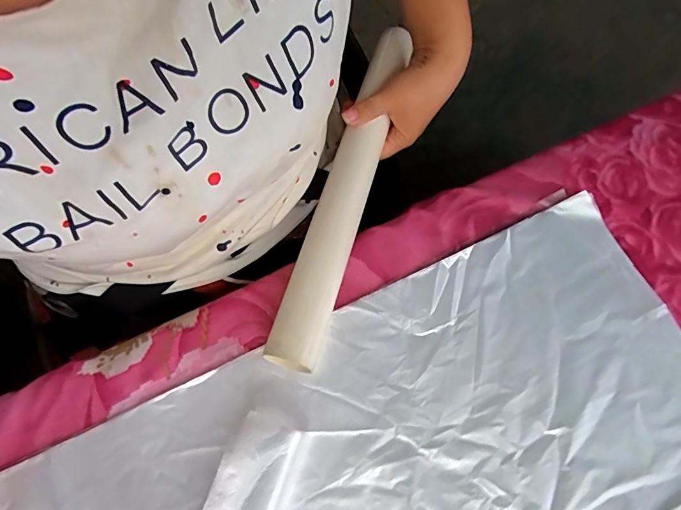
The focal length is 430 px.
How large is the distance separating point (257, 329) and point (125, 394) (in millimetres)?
111

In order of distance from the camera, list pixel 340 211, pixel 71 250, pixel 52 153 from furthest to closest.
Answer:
1. pixel 340 211
2. pixel 71 250
3. pixel 52 153

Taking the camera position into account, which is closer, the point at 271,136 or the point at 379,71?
the point at 271,136

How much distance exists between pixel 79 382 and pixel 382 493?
0.820 ft

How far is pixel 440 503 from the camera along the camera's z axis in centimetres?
29.8

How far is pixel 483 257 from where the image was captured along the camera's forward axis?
361 mm

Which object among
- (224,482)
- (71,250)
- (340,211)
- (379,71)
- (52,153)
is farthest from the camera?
(379,71)

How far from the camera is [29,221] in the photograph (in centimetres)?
22.0

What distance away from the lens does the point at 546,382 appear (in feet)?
1.07

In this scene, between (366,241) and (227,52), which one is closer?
(227,52)

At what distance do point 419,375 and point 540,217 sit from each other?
171 millimetres

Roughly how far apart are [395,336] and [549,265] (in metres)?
0.14

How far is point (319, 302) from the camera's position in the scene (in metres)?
0.32

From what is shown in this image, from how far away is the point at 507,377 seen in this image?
0.33 m

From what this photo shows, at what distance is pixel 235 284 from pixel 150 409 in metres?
0.12

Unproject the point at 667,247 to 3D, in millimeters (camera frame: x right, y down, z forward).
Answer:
(277, -6, 359)

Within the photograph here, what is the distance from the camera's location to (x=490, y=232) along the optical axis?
37.1 cm

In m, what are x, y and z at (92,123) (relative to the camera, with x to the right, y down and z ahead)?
(-0.121, -0.064, 0.207)

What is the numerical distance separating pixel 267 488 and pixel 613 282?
12.09 inches

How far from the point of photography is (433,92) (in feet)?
1.25

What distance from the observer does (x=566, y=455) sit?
30.8 centimetres

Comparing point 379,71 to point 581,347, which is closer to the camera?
point 581,347

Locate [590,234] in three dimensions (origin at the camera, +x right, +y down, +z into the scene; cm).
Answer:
(21.0, -1.7, 35.7)
